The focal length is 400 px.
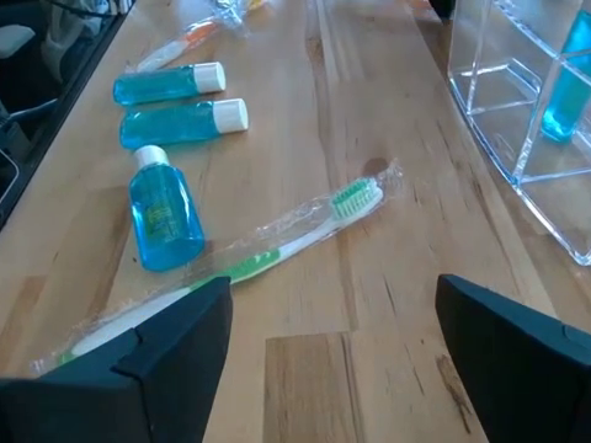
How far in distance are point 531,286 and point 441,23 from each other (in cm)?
26.8

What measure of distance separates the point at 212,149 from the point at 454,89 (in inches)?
7.16

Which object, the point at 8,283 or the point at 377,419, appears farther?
the point at 8,283

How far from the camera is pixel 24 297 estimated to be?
0.742 feet

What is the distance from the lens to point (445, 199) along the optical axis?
224 millimetres

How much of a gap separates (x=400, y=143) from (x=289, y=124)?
0.268ft

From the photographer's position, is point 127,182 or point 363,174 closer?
point 363,174

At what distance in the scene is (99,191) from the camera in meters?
0.275

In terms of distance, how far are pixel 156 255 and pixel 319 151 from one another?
0.404 feet

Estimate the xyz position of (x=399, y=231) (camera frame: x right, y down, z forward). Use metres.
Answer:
(0.056, 0.006, 0.215)

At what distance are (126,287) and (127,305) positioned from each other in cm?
1.3

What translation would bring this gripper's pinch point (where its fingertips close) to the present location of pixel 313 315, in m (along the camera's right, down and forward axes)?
(-0.004, 0.027, 0.082)

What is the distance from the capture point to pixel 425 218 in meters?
0.218

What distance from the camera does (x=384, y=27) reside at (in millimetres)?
362

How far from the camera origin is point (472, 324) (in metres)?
0.087

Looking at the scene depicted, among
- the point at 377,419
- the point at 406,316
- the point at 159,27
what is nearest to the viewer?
the point at 377,419

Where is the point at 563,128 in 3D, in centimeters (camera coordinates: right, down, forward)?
(16.0, -5.6, 23.3)

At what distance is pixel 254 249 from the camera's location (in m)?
0.219

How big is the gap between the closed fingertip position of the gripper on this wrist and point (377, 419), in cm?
8.0

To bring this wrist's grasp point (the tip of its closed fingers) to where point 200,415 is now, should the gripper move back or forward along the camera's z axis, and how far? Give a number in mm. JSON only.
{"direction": "back", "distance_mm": 27}

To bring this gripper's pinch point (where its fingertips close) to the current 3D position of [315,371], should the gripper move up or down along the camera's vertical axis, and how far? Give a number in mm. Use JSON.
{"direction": "down", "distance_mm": 47}

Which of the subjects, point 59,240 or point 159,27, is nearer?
point 59,240

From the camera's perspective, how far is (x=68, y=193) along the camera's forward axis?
0.917 ft

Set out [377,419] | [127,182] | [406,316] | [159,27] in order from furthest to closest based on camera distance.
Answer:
[159,27]
[127,182]
[406,316]
[377,419]

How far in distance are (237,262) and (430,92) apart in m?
0.190

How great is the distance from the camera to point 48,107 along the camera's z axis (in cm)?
35.3

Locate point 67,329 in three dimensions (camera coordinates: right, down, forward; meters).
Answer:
(-0.118, 0.056, 0.208)
